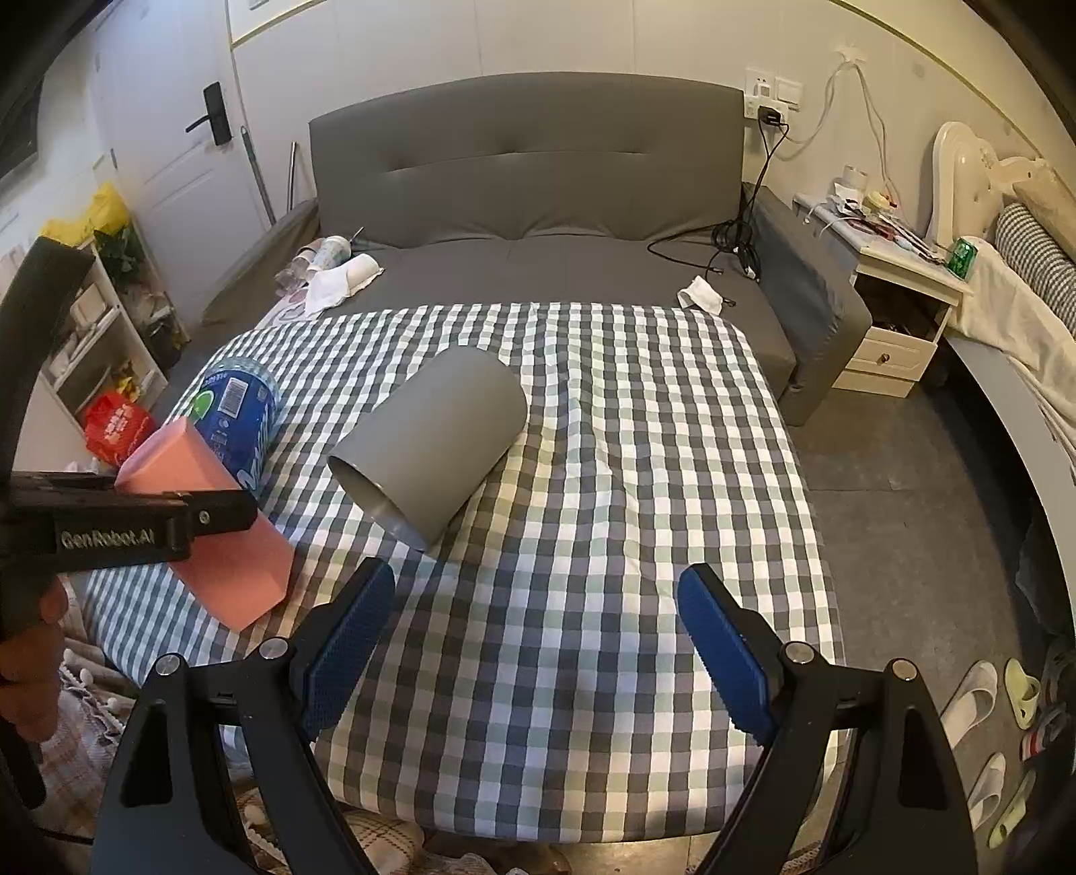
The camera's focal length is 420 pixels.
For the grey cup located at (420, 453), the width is 2.6 inches.
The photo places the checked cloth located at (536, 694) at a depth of 6.7 inches.
